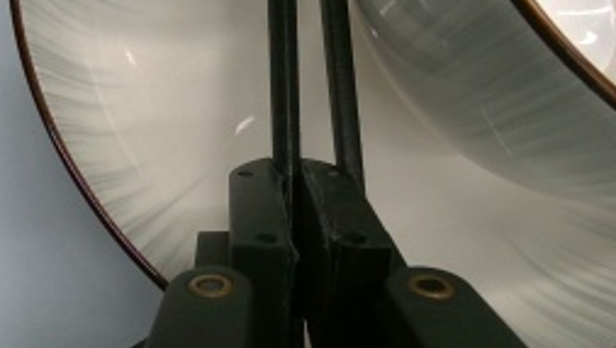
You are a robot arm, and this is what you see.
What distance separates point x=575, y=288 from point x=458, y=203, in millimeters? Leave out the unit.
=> 33
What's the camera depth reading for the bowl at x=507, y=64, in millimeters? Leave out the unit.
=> 85
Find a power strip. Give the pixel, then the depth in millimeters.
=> no power strip in view
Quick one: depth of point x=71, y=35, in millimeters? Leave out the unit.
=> 108
